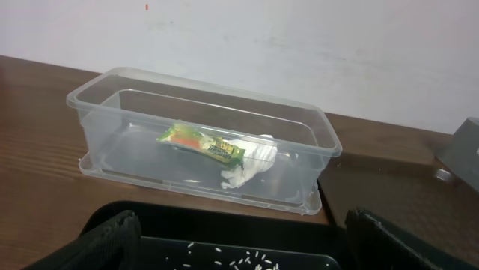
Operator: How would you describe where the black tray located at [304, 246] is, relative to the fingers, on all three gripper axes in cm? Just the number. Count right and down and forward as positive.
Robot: (+7.1, +15.6, +11.6)
